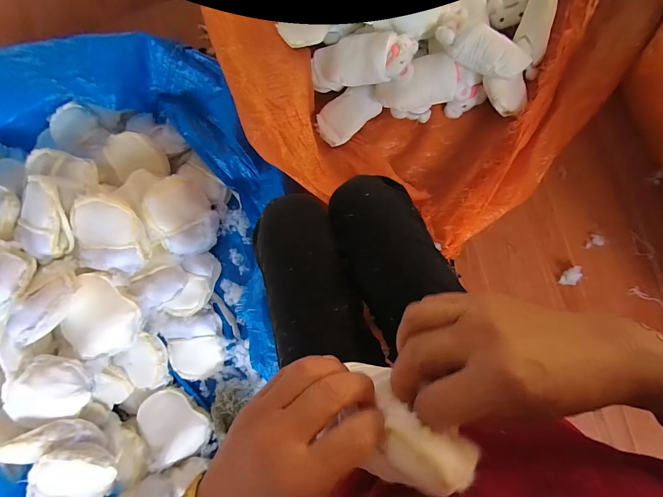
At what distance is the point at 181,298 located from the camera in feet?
2.396

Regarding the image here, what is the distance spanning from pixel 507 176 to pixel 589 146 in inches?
9.48

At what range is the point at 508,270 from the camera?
742 millimetres

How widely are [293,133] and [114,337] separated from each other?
0.584 meters

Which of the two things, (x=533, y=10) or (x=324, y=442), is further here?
(x=533, y=10)

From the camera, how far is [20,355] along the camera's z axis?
623mm

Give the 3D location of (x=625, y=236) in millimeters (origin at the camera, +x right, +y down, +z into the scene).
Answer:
(687, -27, 709)

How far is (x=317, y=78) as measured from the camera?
2.448 ft

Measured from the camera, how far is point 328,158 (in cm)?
75.1

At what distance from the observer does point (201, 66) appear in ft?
2.376

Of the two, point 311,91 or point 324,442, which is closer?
point 324,442

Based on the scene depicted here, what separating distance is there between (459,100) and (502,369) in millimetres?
718

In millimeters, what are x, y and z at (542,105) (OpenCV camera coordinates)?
(474, -322, 680)

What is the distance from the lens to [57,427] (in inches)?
24.30

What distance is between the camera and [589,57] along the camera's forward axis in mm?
707

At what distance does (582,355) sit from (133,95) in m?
0.929

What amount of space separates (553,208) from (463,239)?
27.8 cm

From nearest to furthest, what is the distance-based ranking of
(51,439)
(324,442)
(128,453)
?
(324,442) → (51,439) → (128,453)

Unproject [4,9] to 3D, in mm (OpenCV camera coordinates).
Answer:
(-945, -693, 878)

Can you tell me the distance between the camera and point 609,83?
69.4 centimetres

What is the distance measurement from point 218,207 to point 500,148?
26.78 inches

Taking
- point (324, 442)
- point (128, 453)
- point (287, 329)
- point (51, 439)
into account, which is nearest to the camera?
point (324, 442)

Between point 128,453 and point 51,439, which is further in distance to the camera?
point 128,453
